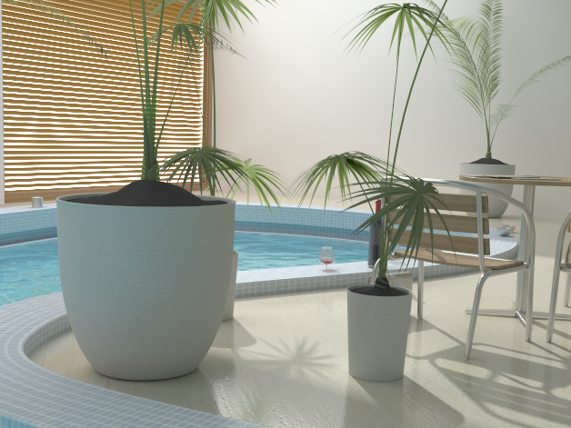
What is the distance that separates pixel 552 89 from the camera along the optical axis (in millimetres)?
10263

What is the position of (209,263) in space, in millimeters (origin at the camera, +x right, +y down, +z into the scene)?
(-268, 173, 2836)

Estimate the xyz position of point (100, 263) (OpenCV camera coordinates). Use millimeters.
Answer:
(-629, 170, 2730)

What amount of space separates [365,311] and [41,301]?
1.70 meters

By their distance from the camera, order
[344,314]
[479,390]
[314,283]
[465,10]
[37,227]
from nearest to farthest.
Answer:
[479,390] → [344,314] → [314,283] → [37,227] → [465,10]

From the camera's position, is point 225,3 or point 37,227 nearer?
point 225,3

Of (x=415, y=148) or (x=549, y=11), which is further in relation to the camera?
(x=415, y=148)

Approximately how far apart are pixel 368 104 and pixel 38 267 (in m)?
6.18

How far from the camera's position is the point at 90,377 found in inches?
115

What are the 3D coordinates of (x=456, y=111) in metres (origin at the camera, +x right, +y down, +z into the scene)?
(2.31, -1.38, 10.92)

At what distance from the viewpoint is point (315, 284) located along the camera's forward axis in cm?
476

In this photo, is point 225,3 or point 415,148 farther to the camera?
point 415,148

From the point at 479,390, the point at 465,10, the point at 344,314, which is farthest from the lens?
the point at 465,10

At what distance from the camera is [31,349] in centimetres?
320

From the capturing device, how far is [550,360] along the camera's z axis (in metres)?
3.35

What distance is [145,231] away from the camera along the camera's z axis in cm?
270

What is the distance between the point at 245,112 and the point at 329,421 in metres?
10.5

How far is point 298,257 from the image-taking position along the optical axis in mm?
7780

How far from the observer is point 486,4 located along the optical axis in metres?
10.6

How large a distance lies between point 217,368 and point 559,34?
8483 millimetres

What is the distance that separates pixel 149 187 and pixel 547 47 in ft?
27.9

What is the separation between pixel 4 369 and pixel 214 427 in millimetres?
900

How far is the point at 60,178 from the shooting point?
10.7 m
